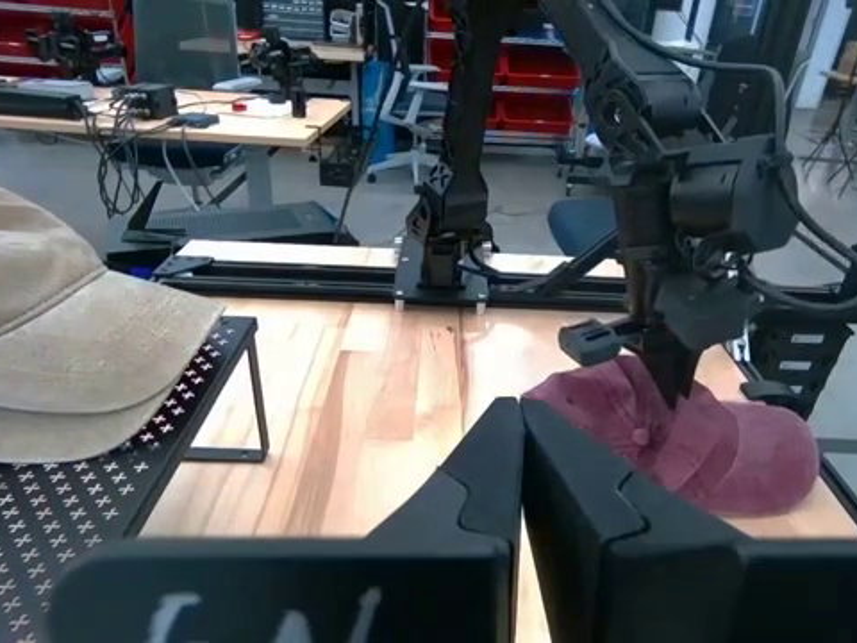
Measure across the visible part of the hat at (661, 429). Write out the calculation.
Real span ~ 25.3 cm
Edge pixels: (538, 386), (812, 483)
Span in pixels = sqrt((812 - 538)**2 + (483 - 386)**2) = 291 px
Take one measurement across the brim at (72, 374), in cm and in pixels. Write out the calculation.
Real span ~ 6.2 cm
Edge pixels: (43, 313), (92, 414)
Span in pixels = sqrt((92 - 43)**2 + (414 - 313)**2) = 112 px
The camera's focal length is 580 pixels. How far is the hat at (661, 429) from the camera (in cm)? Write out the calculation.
Depth = focal length * real span / span in pixels = 580 * 25.3 / 291 = 50.4 cm
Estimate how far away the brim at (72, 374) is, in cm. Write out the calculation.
Depth = focal length * real span / span in pixels = 580 * 6.2 / 112 = 32.1 cm
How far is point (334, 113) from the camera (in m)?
2.223
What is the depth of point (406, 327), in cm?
72.4
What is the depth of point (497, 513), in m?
0.064
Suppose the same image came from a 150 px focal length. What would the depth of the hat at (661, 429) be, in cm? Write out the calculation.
Depth = focal length * real span / span in pixels = 150 * 25.3 / 291 = 13.0 cm
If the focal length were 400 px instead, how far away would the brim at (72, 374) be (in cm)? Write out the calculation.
Depth = focal length * real span / span in pixels = 400 * 6.2 / 112 = 22.1 cm
